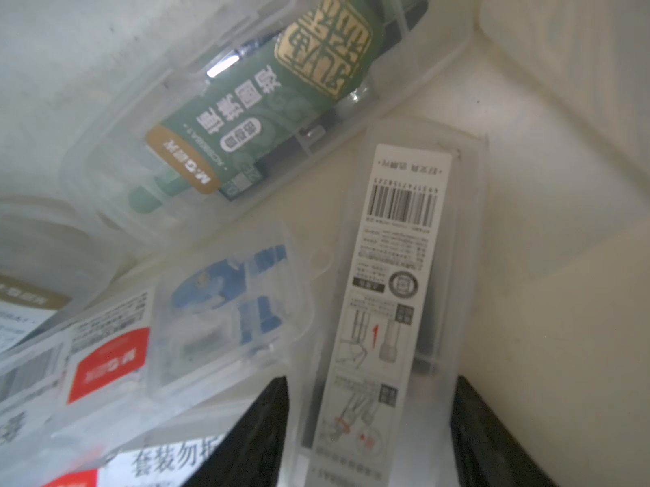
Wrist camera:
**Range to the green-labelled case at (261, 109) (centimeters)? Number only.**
10.2

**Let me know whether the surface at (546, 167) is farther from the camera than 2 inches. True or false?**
true

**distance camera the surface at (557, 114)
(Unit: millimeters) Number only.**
91

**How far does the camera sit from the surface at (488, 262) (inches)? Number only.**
3.6

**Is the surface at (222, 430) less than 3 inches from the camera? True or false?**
false

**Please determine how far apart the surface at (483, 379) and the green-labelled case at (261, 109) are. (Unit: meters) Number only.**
0.118

